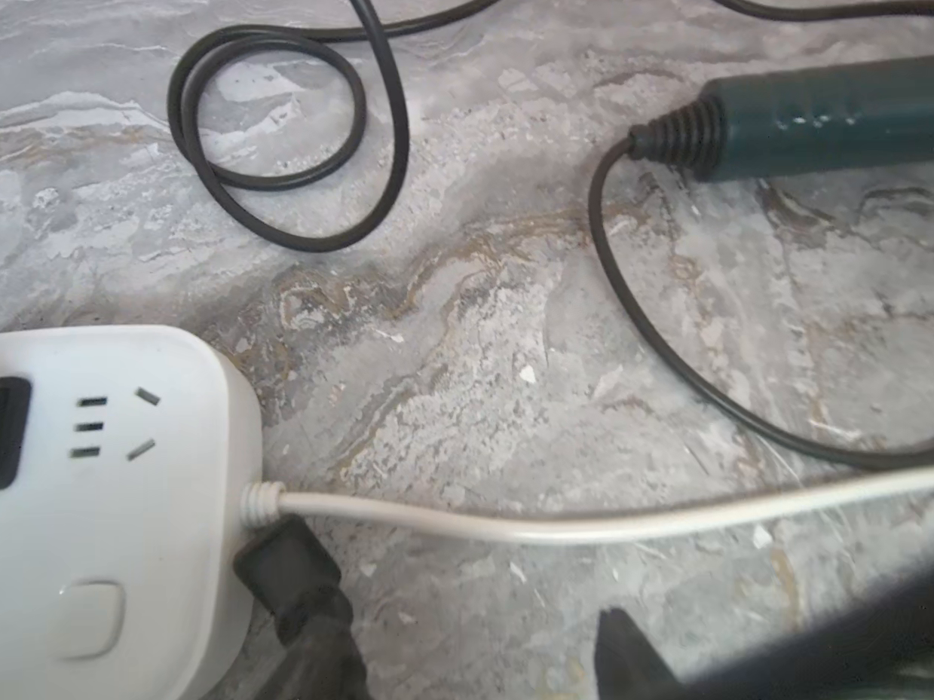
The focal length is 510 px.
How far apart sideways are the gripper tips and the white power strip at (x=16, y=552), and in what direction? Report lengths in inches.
It's 4.2 in to the left.
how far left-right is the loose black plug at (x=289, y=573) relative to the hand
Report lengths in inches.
Maybe 1.7 in to the left.
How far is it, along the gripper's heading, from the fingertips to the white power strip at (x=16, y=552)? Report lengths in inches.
Estimated 1.0 in.
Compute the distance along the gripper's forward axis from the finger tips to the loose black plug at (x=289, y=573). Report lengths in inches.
The loose black plug at (x=289, y=573) is 0.9 in ahead.
